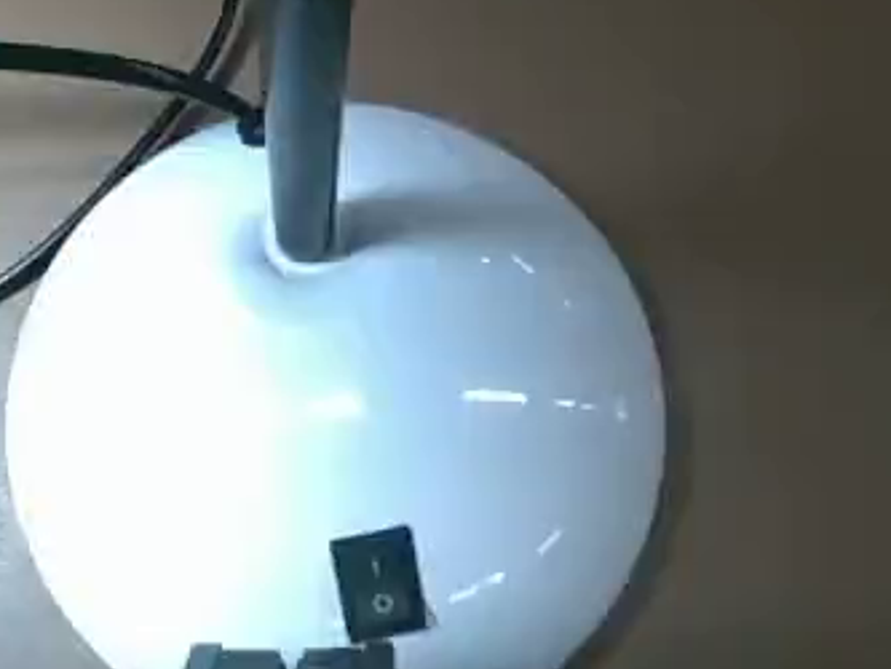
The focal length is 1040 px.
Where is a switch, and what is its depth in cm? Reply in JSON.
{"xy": [378, 582], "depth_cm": 19.2}
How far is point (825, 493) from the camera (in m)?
0.23
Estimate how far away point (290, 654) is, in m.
0.21
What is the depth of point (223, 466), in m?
0.22
